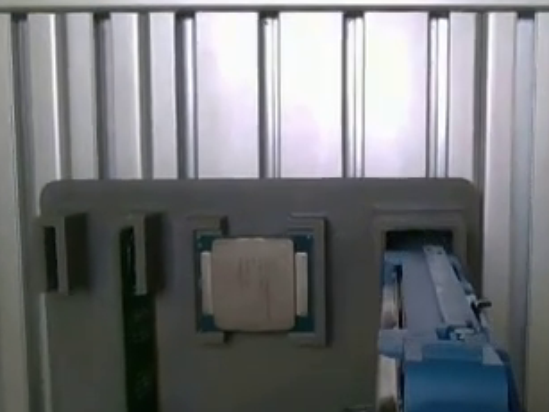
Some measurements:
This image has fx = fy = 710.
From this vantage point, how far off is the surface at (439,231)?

29.9 centimeters

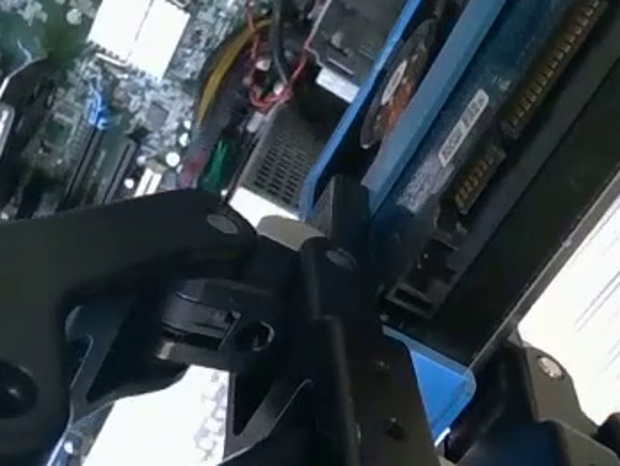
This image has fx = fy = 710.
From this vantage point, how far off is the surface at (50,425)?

6.8 centimeters

